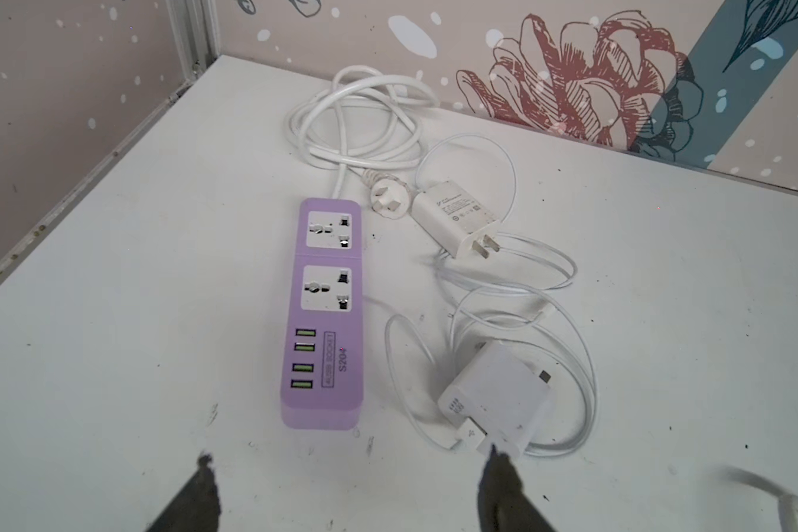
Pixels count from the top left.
Counting objects from the left edge of the photo, would the purple power strip be counted before the plug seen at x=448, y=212? Answer in JSON.
Answer:
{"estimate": "yes"}
Would light from a torch held at the plug have to travel left or right across the picture to reach the purple power strip? Answer in JSON.
Answer:
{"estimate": "left"}
Printing this photo line by line beginning at the top, would the plug start printing later than the purple power strip? Answer in JSON.
Answer:
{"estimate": "no"}
If the photo were rotated 90 degrees clockwise, which would be further right: the purple power strip or the plug? Answer in JSON.
Answer:
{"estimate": "the plug"}
